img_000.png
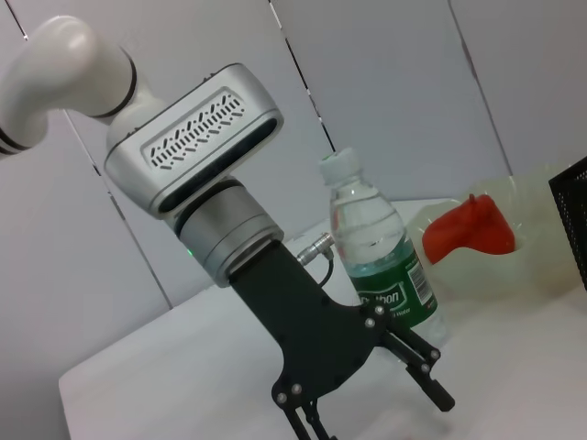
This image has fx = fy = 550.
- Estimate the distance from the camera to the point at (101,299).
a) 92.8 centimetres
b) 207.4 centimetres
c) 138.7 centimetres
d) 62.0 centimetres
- a) 92.8 centimetres
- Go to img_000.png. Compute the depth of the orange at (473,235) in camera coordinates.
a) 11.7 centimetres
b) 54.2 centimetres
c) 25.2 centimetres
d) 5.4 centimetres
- b) 54.2 centimetres
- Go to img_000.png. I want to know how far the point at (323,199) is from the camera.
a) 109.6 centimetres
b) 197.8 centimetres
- a) 109.6 centimetres
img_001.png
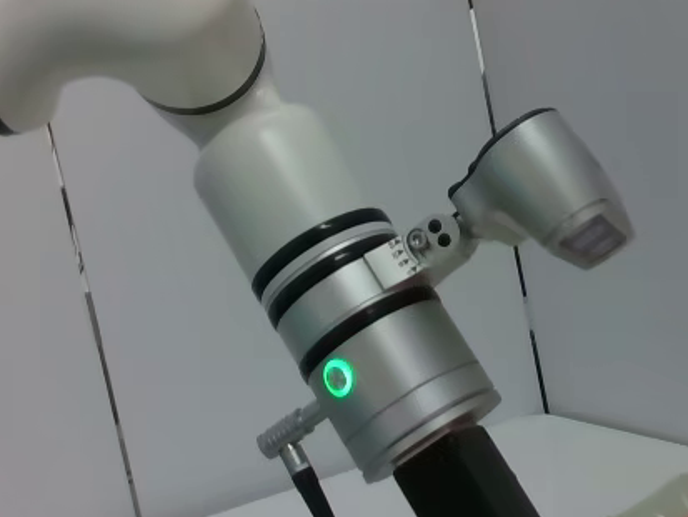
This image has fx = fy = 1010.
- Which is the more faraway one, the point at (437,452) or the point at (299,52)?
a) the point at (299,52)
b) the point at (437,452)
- a) the point at (299,52)
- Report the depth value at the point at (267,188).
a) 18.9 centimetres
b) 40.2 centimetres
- b) 40.2 centimetres
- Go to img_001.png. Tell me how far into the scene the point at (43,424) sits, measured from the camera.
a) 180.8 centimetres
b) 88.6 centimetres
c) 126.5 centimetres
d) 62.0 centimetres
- b) 88.6 centimetres
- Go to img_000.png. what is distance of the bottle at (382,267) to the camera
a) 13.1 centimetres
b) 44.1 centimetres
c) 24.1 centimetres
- b) 44.1 centimetres
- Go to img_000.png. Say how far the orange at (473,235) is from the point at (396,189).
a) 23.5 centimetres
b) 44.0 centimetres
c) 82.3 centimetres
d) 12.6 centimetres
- b) 44.0 centimetres
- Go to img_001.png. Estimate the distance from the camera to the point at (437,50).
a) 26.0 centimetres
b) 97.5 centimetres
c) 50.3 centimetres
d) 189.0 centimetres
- b) 97.5 centimetres
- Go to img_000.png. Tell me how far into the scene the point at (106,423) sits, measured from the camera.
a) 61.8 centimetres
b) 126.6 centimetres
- a) 61.8 centimetres
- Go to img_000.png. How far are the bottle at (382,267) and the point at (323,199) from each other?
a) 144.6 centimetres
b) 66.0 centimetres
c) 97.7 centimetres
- b) 66.0 centimetres
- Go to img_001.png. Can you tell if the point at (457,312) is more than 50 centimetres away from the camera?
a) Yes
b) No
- a) Yes
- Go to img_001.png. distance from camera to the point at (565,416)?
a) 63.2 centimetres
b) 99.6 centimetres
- b) 99.6 centimetres
